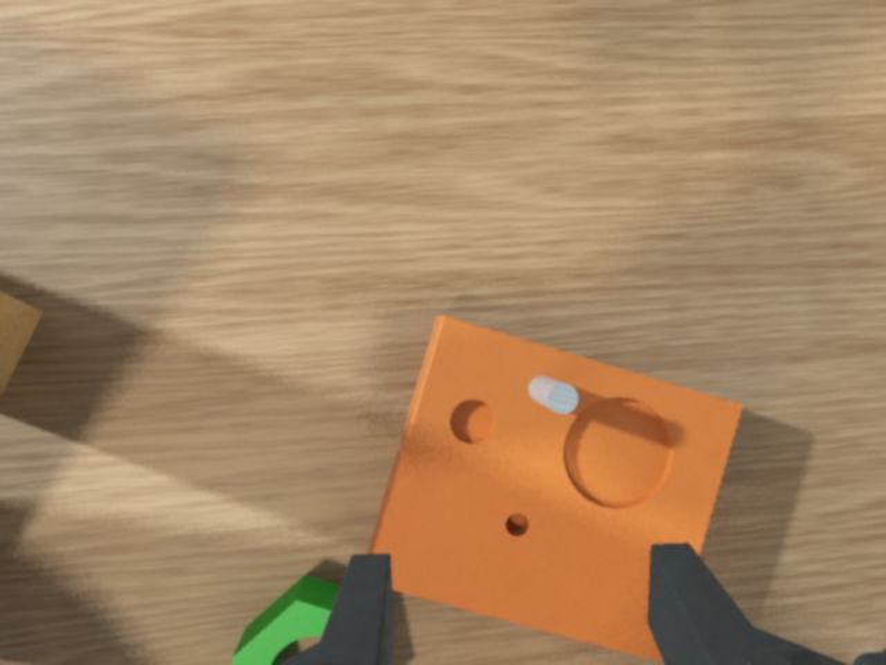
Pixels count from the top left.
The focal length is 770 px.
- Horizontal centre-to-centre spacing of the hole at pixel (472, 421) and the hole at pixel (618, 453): 4.0 centimetres
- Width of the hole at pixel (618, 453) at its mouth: 3.0 centimetres
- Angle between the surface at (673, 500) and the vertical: 90 degrees
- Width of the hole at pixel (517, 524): 0.6 centimetres
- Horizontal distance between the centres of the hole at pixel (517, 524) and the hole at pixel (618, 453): 3.3 centimetres
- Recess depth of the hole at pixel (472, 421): 0.4 centimetres
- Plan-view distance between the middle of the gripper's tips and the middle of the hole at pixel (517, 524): 1.9 centimetres
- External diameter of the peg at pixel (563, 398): 0.7 centimetres
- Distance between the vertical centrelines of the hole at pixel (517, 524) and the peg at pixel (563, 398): 3.6 centimetres
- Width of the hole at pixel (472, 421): 1.2 centimetres
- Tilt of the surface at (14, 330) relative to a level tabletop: 90 degrees
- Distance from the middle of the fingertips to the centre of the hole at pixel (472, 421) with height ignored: 1.5 centimetres
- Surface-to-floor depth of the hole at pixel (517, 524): 0.6 centimetres
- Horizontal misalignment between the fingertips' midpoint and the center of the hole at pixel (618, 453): 4.2 centimetres
